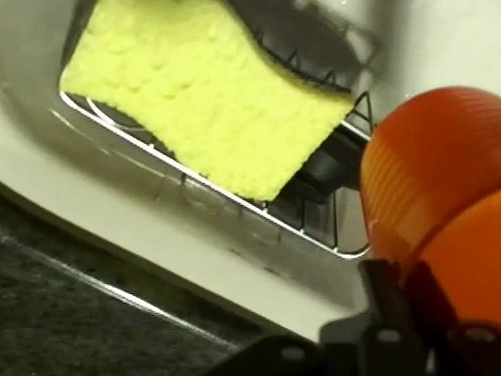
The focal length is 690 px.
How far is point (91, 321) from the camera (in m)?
0.320
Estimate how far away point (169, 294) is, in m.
0.324
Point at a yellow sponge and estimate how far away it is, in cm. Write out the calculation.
Location: (170, 62)
Edges: (94, 10), (316, 146)
Size in pixels = sqrt((316 - 94)^2 + (146 - 10)^2) = 260 px
Real size ≈ 11.2 cm
Depth = focal length * real size / size in pixels = 690 * 11.2 / 260 = 29.7 cm
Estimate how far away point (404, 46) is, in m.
0.456
